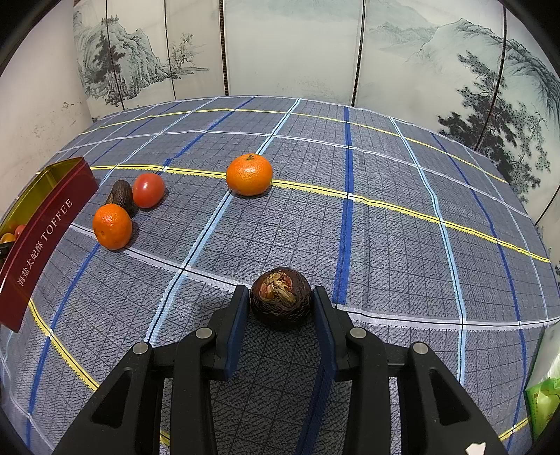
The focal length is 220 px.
<question>Give me the depth of the red tomato at pixel (148, 188). I need it in centimetres.</question>
<answer>approximately 16.4 cm</answer>
<question>Can you tell how far the dark brown fruit at pixel (121, 191) is from the camera, in centimetres?</question>
<answer>approximately 15.4 cm</answer>
<question>Tell me how far into the scene the mandarin at pixel (249, 173) sits, measured from the camera. I need it in centimetres.</question>
<answer>approximately 16.7 cm</answer>
<question>In the actual world, the red tomato at pixel (148, 188) is how far from the dark brown fruit at pixel (121, 191), in centimetres?</question>
<answer>approximately 2.8 cm</answer>
<question>how wide would u say the mandarin at pixel (249, 173) is
I need it in centimetres.</question>
<answer>approximately 3.9 cm</answer>
